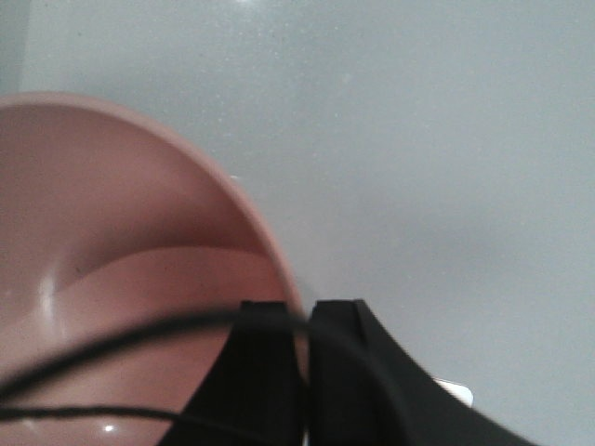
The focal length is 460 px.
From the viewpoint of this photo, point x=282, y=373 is 8 cm away.
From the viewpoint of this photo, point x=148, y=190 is 16 cm away.
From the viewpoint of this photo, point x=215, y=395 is 8 cm away.
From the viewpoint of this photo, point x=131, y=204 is 16 cm away.
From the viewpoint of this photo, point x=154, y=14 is 20 cm away.
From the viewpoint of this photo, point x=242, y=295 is 17 cm away.
